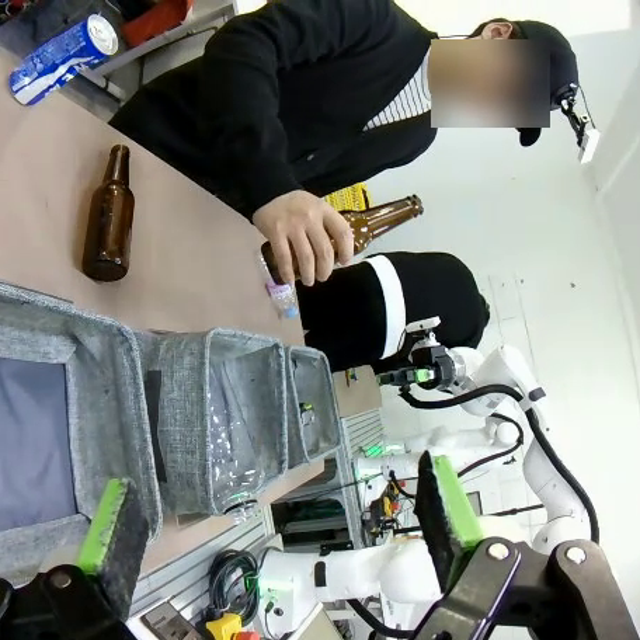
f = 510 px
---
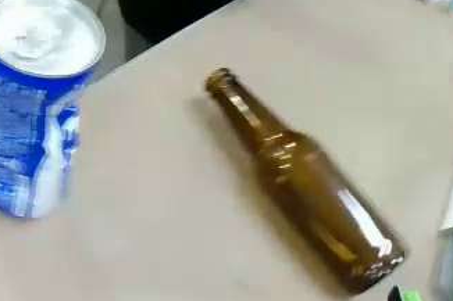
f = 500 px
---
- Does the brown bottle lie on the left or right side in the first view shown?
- Left.
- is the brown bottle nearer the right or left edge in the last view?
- Right.
